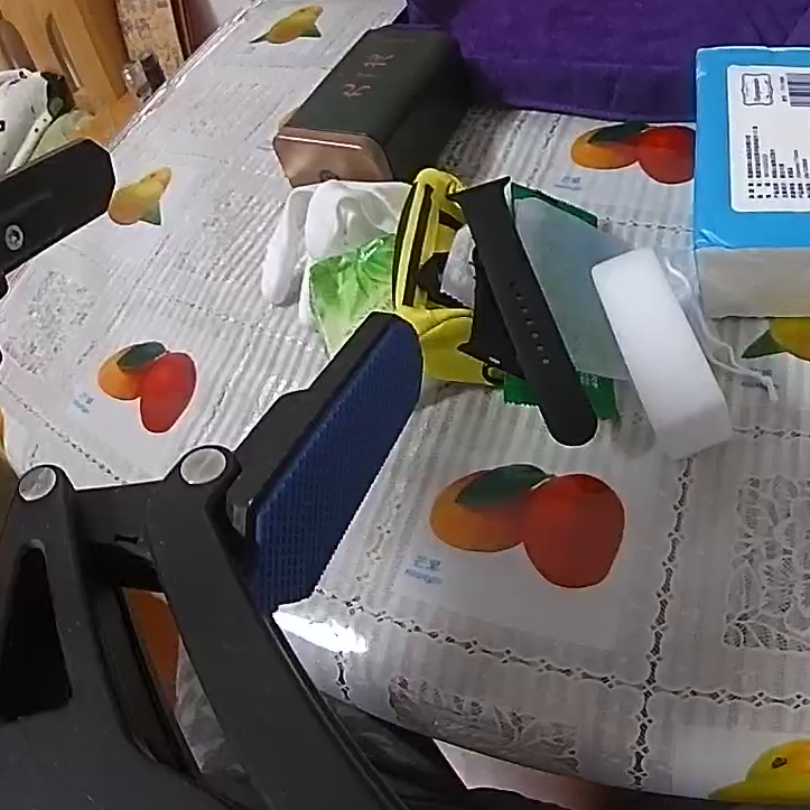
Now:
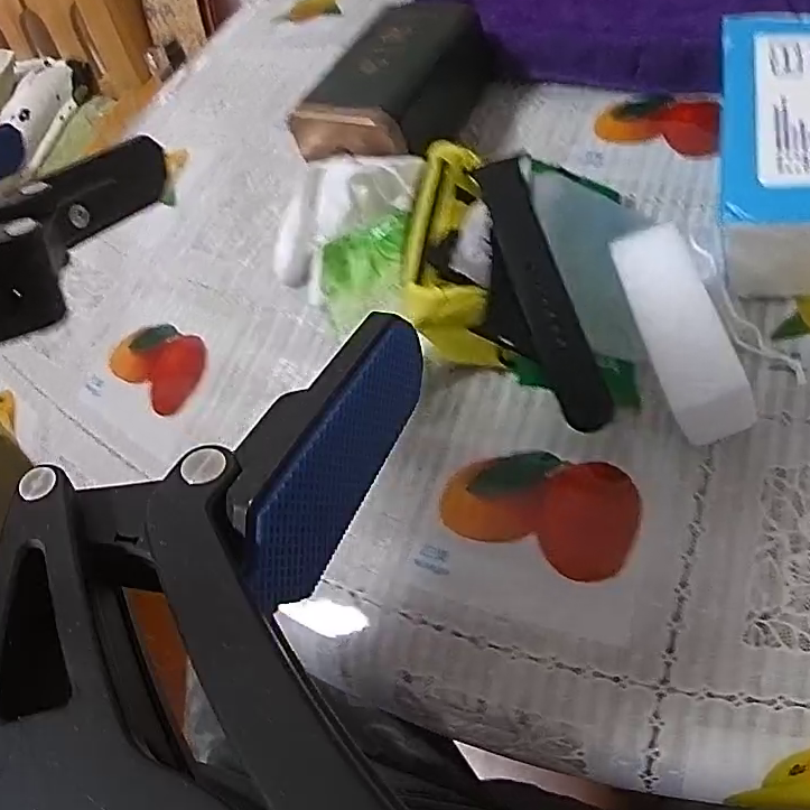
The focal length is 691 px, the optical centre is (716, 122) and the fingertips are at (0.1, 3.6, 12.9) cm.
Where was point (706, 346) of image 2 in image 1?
[683, 363]
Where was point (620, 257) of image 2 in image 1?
[600, 278]
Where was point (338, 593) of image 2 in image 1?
[333, 602]
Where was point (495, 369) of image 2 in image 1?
[482, 386]
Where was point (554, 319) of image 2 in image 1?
[537, 339]
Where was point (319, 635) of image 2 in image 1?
[315, 645]
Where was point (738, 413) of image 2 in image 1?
[715, 427]
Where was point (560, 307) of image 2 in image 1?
[544, 327]
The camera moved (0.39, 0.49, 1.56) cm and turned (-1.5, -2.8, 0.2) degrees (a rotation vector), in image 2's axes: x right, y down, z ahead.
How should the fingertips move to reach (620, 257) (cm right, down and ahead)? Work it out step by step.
Same point in image 1: (600, 278)
Lens distortion: too large to triangulate
Depth ≈ 27.0 cm
Right of the camera = (x - centre x) · depth / focal length = (620 - 716) · 27.0 / 691 = -3.8 cm
Down from the camera = (y - centre y) · depth / focal length = (257 - 122) · 27.0 / 691 = 5.3 cm
From the fingertips = (right, down, depth) - fingertips = (-3.8, 5.3, 27.0) - (0.1, 3.6, 12.9) = (-3.9, 1.7, 14.1) cm
Between the fingers? no
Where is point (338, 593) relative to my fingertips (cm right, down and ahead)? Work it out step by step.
Same point in image 1: (333, 602)
Lens distortion: too large to triangulate
Depth ≈ 19.8 cm
Right of the camera ≈ -15.2 cm
Down from the camera ≈ 18.9 cm
From the fingertips = (right, down, depth) - fingertips = (-15.2, 18.9, 19.8) - (0.1, 3.6, 12.9) = (-15.3, 15.3, 6.9) cm
Between the fingers? no
